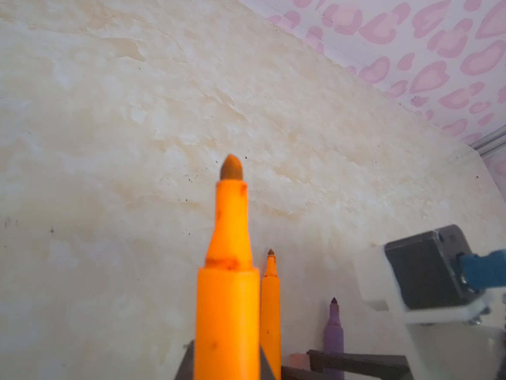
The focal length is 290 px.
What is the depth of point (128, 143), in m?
0.24
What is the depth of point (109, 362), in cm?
16.9
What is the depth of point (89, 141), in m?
0.23
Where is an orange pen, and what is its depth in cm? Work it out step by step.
Position in the image: (228, 355)
Endpoints: (197, 301), (259, 302)
Apparent size = √((259 − 197)² + (302 − 301)²) = 62 px
Real size ≈ 1.4 cm
Depth = focal length × real size / apparent size = 290 × 1.4 / 62 = 6.5 cm
